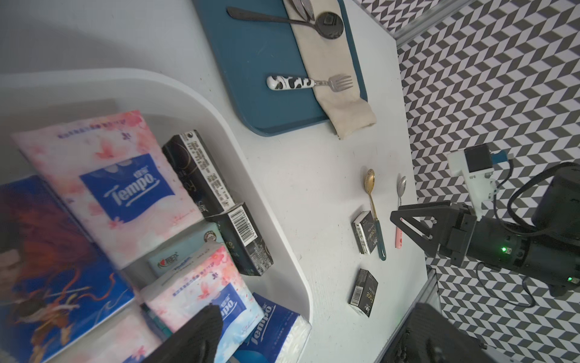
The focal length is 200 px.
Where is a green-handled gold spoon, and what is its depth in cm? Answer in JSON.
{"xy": [369, 179], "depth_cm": 40.8}
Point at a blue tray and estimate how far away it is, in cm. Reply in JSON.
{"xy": [256, 52], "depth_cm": 25.1}
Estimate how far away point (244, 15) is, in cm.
23.5
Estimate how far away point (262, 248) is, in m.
0.18
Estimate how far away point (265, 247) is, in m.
0.18
